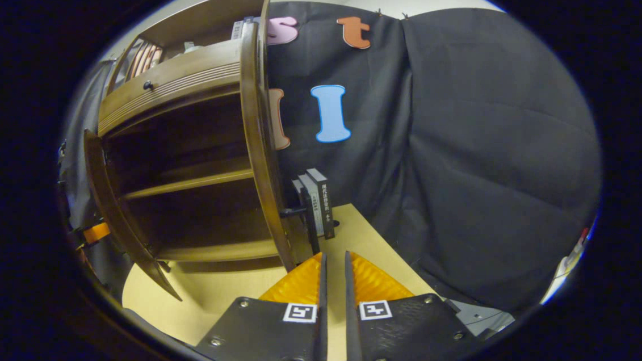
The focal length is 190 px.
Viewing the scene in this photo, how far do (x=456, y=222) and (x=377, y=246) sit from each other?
0.457 meters

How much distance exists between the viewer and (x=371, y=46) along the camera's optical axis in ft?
2.332

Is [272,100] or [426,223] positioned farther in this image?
[426,223]

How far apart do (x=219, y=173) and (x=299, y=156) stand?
47.4cm

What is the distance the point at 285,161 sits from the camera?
83.4 cm

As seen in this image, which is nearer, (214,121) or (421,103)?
(214,121)

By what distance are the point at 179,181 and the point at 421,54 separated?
1.213 meters

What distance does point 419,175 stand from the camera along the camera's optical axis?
879mm

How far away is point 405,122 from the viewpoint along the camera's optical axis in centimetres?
86.0

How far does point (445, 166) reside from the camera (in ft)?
2.345

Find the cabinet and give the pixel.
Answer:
(183, 84)

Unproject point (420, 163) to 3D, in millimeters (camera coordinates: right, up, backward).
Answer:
(524, 100, -856)

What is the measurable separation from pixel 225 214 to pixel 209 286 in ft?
1.252

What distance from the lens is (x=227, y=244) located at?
546mm

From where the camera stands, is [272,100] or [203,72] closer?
[203,72]

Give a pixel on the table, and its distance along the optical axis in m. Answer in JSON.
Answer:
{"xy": [222, 294], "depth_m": 0.431}

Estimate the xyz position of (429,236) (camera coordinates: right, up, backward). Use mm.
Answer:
(646, -387, -900)

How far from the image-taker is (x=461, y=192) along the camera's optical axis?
64.9 cm

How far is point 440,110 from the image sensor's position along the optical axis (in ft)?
2.181
